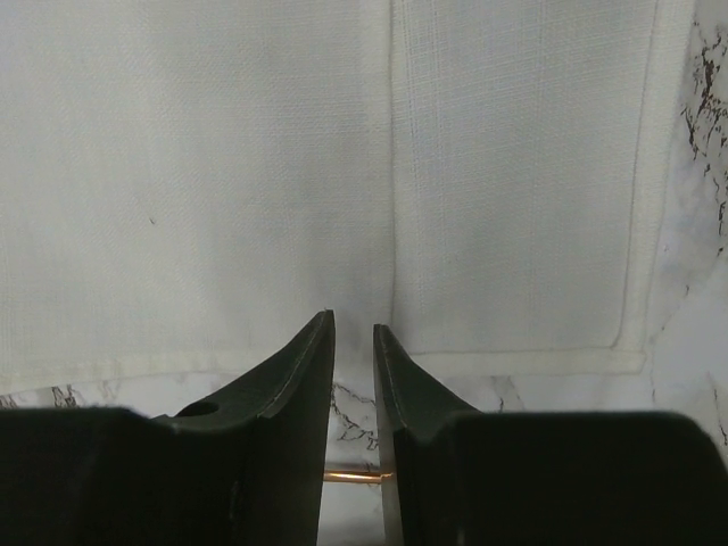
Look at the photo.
* **depth order the point at (34, 356) vs the point at (700, 147) - farther:** the point at (34, 356)
* **the point at (626, 400) or the point at (276, 76) farther away:** the point at (626, 400)
* **the point at (589, 158) depth estimate:** 13.4 centimetres
